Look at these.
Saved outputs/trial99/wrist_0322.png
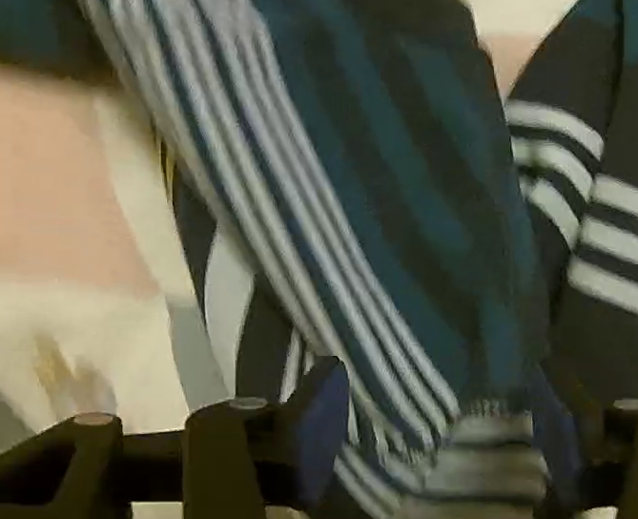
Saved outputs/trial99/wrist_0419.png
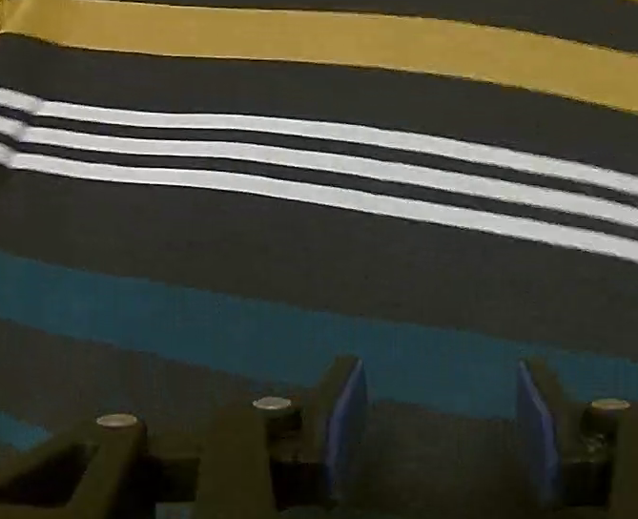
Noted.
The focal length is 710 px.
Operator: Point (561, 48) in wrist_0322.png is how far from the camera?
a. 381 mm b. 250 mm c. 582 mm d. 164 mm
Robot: b. 250 mm
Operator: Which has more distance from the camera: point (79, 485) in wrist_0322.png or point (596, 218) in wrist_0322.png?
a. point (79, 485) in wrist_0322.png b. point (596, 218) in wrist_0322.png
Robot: b. point (596, 218) in wrist_0322.png
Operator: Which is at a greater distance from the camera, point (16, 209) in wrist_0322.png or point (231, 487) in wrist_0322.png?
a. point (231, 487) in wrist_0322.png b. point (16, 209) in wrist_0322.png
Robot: b. point (16, 209) in wrist_0322.png
